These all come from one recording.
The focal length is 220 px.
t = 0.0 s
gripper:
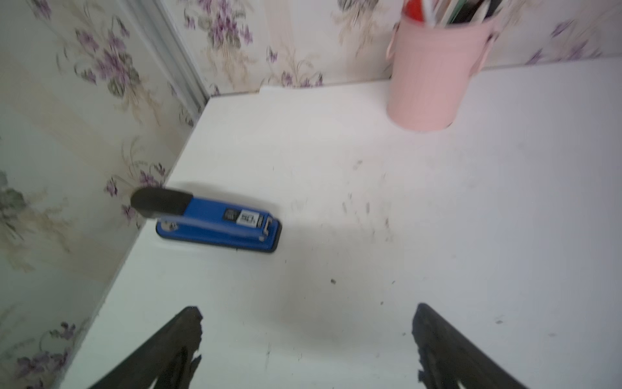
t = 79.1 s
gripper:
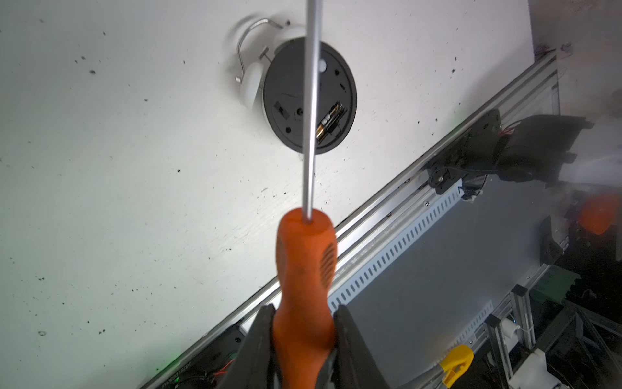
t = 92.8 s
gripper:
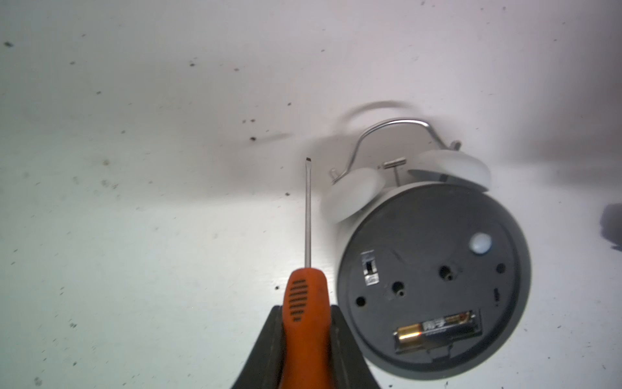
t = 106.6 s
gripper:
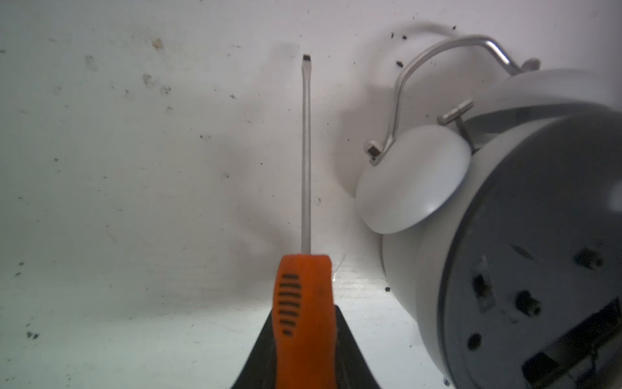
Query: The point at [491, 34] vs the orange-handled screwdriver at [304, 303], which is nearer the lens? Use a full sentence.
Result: Of the two, the point at [491, 34] and the orange-handled screwdriver at [304, 303], the one nearest the camera is the orange-handled screwdriver at [304, 303].
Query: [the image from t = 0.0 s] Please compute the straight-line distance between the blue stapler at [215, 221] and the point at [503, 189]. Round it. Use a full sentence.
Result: The direct distance between the blue stapler at [215, 221] and the point at [503, 189] works out to 30 cm.
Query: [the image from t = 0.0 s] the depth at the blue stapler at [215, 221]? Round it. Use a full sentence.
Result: The blue stapler at [215, 221] has a depth from the camera of 21 cm.
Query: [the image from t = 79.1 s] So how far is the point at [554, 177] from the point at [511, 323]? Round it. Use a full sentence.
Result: From the point at [554, 177] to the point at [511, 323] it is 58 cm.
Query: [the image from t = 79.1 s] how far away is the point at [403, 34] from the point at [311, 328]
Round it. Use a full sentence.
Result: Between the point at [311, 328] and the point at [403, 34], the distance is 41 cm.
